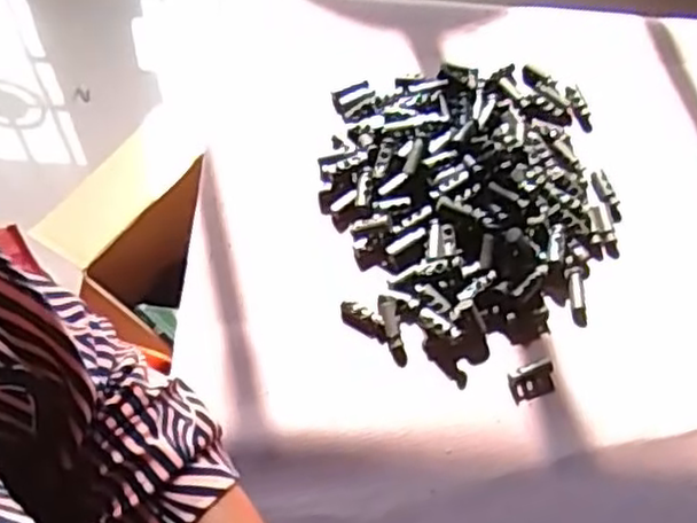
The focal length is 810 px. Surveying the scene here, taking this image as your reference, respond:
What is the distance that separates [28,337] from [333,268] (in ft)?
0.63

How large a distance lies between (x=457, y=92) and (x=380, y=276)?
129 millimetres

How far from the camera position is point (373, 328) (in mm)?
438

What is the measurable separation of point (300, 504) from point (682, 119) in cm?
32.8

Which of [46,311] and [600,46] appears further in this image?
[600,46]

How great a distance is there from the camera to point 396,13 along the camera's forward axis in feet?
1.74

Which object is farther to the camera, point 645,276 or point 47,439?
point 645,276

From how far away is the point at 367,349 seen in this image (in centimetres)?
43.7

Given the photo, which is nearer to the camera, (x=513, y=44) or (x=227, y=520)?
(x=227, y=520)

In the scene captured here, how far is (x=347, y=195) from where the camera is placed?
46.5cm

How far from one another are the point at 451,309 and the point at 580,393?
3.22 inches

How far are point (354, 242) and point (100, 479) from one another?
19.2 cm

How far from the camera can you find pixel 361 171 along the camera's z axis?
46.5 centimetres

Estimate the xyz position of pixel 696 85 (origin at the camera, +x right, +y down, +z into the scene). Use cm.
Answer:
(22.2, -11.2, 52.2)

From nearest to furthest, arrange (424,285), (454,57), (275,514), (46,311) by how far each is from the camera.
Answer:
(46,311) < (275,514) < (424,285) < (454,57)

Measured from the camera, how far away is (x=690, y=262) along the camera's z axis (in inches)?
18.47

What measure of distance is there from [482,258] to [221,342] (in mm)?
147

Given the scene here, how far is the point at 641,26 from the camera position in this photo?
535 millimetres

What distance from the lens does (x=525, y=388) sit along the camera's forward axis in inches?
16.94

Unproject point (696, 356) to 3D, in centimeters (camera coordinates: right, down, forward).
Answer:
(19.0, 5.2, 44.7)

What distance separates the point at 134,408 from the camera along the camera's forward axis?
34.5 centimetres

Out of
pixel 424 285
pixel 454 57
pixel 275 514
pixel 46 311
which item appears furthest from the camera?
pixel 454 57

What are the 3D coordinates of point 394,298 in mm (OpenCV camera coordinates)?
(25, 20, 440)
